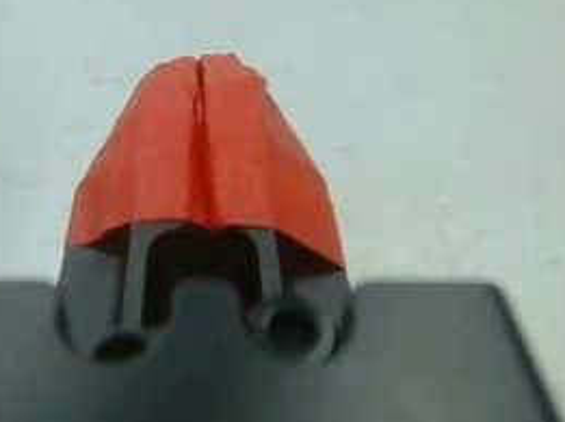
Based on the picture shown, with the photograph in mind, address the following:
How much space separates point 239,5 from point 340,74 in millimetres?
58

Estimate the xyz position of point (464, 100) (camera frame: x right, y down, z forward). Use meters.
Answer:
(0.054, -0.033, 0.199)

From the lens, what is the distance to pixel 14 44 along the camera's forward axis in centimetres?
21.8

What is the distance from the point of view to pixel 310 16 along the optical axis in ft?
0.765

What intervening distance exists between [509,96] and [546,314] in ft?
0.256

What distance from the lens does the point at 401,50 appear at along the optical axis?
0.217 metres

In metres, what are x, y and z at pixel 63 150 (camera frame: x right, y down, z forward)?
(-0.063, -0.017, 0.180)

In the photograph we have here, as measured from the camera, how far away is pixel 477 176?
0.177 m

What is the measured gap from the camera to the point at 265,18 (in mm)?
232

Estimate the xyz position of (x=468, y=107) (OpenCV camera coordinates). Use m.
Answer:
(0.054, -0.031, 0.197)

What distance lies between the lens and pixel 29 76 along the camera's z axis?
0.671ft

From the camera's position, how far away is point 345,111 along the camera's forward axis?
19.4cm

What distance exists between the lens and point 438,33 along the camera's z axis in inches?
8.87

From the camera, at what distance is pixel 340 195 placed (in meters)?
0.170

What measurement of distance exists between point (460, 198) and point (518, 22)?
9.4 centimetres
